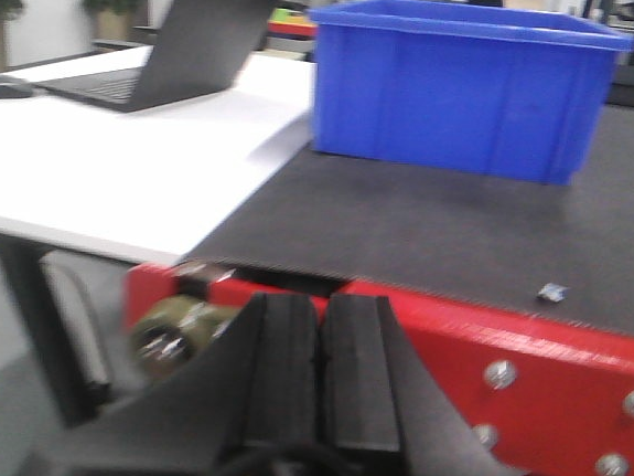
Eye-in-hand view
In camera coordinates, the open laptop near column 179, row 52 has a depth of 839 millimeters.
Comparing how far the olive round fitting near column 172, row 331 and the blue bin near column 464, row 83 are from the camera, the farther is the blue bin.
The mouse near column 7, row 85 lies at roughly 831 millimeters from the camera.
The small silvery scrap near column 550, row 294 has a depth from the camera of 418 millimeters.
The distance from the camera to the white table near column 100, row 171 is 631 millimeters.
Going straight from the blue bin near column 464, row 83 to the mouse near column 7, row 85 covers 686 millimeters.
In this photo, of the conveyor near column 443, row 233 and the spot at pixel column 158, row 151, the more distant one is the spot at pixel column 158, row 151.
